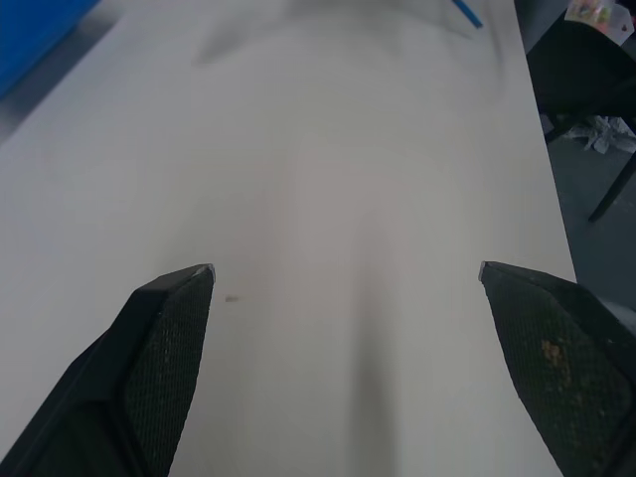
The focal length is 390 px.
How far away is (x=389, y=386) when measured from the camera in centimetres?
16.0

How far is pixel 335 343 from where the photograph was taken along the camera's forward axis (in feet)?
0.544

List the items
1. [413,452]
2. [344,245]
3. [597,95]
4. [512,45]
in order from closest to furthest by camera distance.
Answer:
[413,452] → [344,245] → [512,45] → [597,95]

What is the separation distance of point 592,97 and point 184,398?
111.3 cm

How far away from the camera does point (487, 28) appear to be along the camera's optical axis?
349 millimetres

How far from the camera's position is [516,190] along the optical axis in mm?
240

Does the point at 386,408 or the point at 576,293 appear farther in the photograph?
the point at 386,408

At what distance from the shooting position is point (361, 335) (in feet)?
0.557

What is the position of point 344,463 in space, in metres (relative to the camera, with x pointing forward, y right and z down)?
(0.140, 0.009, 0.081)

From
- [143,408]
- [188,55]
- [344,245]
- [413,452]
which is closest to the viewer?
[143,408]

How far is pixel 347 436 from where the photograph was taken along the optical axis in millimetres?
146

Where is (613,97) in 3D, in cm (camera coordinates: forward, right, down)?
(90.6, 69.1, -33.3)

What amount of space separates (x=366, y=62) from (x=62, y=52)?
20.2 centimetres

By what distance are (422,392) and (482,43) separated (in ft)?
1.001

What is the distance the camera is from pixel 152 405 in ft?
0.208

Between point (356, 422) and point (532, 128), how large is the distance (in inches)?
9.51

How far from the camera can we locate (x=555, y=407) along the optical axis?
7.1 centimetres

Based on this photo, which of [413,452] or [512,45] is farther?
[512,45]

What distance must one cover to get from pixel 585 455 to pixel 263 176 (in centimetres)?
18.0

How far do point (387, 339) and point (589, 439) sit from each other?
110 mm

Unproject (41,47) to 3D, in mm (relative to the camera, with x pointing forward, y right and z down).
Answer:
(203, -145, -101)

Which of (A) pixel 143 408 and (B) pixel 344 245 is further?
(B) pixel 344 245

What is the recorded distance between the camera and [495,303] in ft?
0.314
